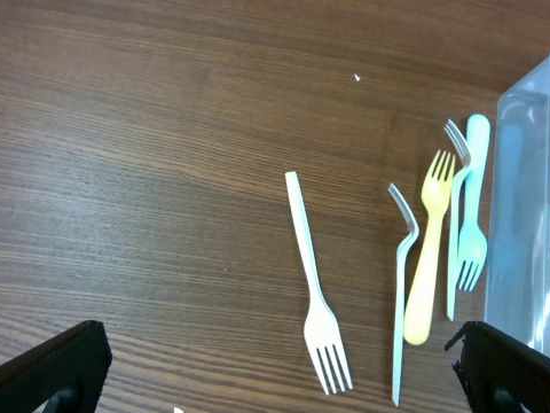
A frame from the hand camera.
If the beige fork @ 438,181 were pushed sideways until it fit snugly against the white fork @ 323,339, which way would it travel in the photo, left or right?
left
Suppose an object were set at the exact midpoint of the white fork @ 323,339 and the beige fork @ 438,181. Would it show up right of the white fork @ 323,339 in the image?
yes
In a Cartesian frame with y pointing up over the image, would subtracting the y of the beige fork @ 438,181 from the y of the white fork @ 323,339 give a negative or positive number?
negative
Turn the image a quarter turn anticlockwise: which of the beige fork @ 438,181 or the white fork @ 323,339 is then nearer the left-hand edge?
the beige fork
